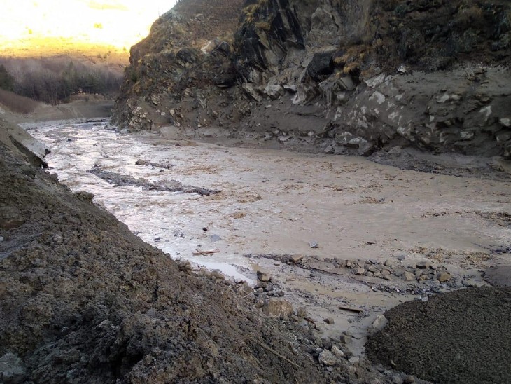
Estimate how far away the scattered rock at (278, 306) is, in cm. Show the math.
Opposite edges: (263, 304), (293, 311)
Physical size ≈ 34.3 cm
Size in pixels = √((293 - 263)² + (311 - 304)²) = 31 px
Focal length ≈ 350 px
Depth = focal length · physical size / size in pixels = 350 · 34.3 / 31 = 387.3 cm
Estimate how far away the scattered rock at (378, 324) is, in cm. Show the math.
Opposite edges: (385, 316), (369, 333)
Physical size ≈ 24.3 cm
Size in pixels = √((385 - 369)² + (333 - 316)²) = 23 px
Depth = focal length · physical size / size in pixels = 350 · 24.3 / 23 = 369.8 cm
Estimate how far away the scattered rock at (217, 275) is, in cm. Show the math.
Opposite edges: (210, 274), (224, 276)
Physical size ≈ 19.6 cm
Size in pixels = √((224 - 210)² + (276 - 274)²) = 14 px
Depth = focal length · physical size / size in pixels = 350 · 19.6 / 14 = 490.0 cm
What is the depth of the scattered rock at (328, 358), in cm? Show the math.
Opposite edges: (318, 360), (340, 360)
Physical size ≈ 18.8 cm
Size in pixels = 340 - 318 = 22 px
Depth = focal length · physical size / size in pixels = 350 · 18.8 / 22 = 299.1 cm
